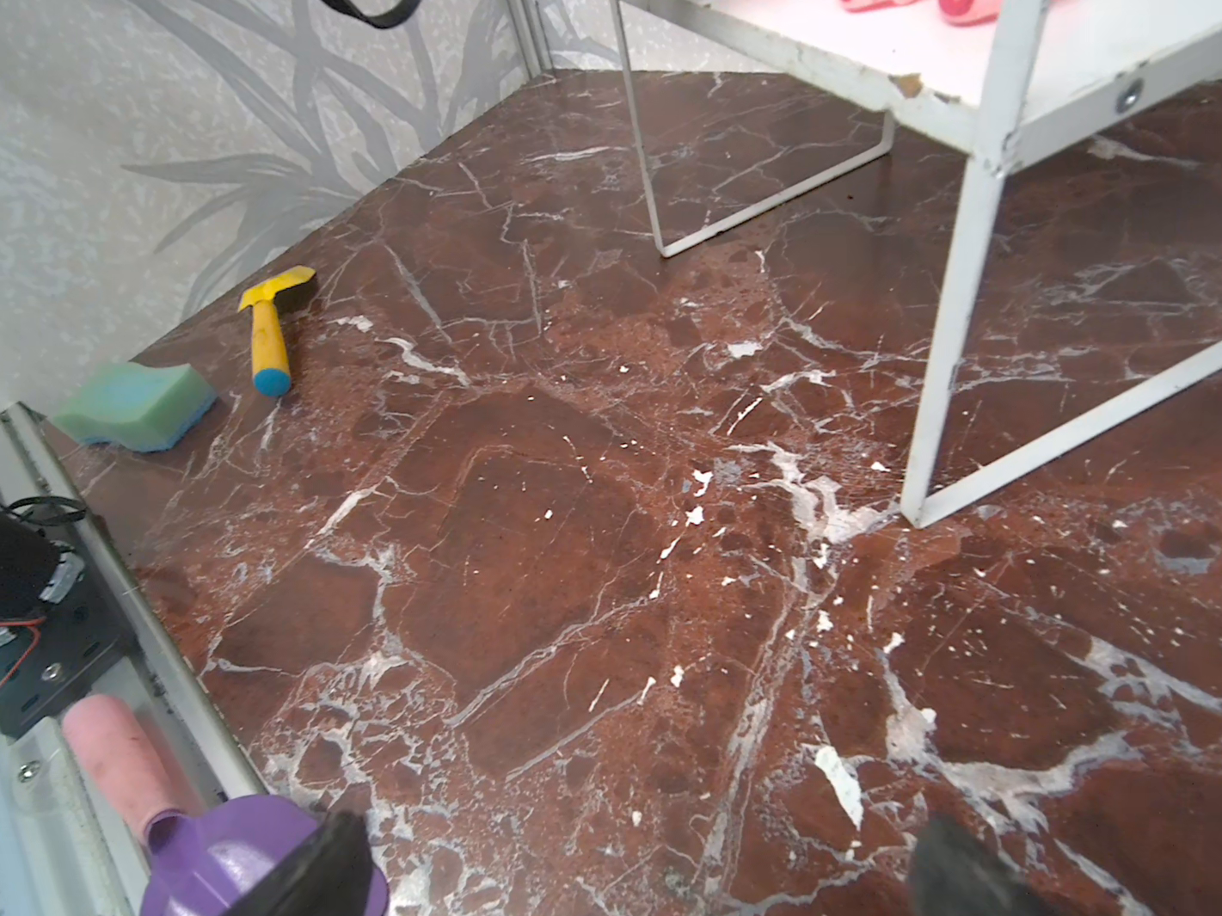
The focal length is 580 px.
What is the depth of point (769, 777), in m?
0.224
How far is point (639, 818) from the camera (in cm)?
22.5
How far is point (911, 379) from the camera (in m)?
0.323
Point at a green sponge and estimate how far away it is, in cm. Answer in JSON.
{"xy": [140, 405], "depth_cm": 44.3}
